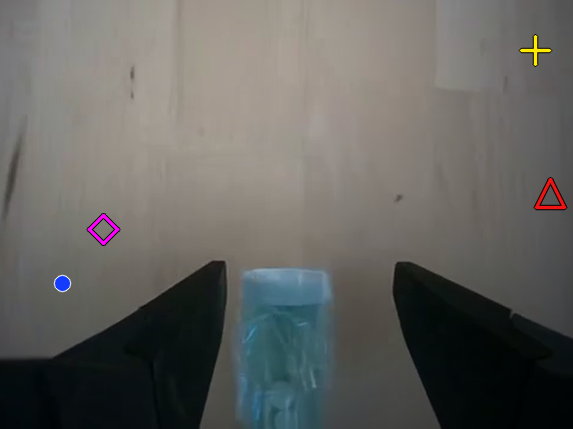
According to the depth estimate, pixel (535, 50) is 15 cm from the camera.
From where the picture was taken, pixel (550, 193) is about 15 cm away.
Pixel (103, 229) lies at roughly 13 cm from the camera.
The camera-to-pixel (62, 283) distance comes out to 13 cm.
